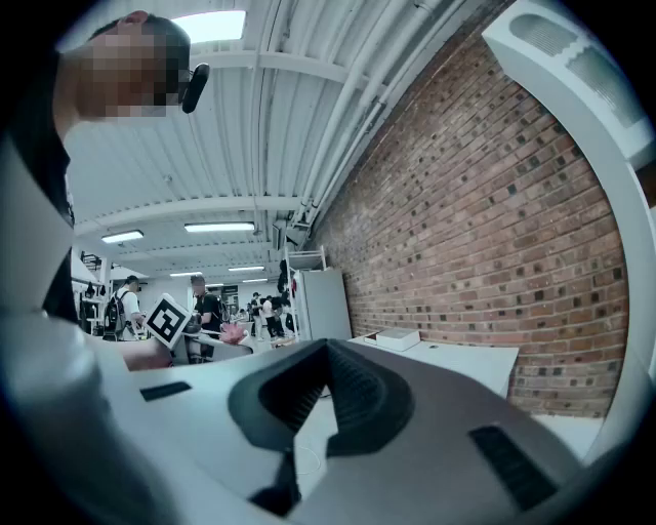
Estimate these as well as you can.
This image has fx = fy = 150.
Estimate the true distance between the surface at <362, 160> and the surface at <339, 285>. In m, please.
1.451 m

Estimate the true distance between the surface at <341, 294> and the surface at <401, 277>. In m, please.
0.873 m

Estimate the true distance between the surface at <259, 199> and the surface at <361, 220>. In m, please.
1.724 m

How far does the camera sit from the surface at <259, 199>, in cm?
227.2 cm

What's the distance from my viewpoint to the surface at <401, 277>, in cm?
111.4 cm

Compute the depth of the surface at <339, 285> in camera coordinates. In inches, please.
73.3 in

